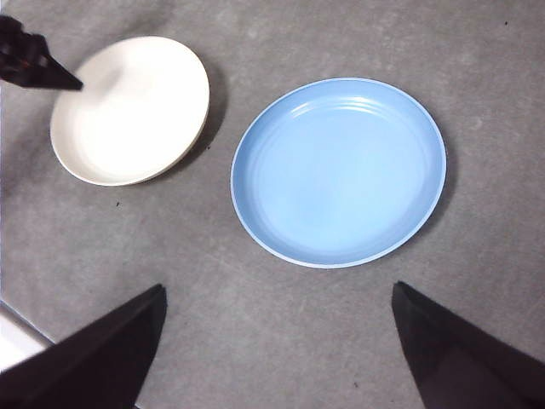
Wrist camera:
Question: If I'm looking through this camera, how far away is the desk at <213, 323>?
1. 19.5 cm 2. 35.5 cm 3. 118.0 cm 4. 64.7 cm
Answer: 2.

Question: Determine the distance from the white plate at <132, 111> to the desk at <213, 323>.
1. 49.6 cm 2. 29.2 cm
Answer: 2.

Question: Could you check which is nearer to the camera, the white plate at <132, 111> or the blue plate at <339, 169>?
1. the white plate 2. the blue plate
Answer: 2.

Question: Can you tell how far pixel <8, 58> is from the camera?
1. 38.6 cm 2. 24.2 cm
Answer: 1.

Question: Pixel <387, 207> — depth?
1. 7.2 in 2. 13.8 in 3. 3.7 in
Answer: 2.

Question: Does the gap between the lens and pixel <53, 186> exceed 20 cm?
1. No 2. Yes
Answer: 2.

